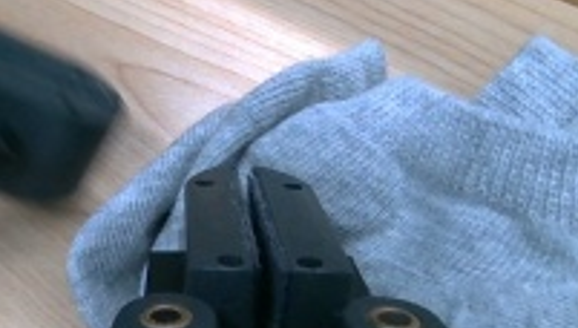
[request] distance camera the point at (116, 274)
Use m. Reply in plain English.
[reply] It's 0.095 m away.
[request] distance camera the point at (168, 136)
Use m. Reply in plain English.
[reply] It's 0.145 m away.
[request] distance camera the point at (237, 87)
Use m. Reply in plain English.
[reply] It's 0.154 m away.
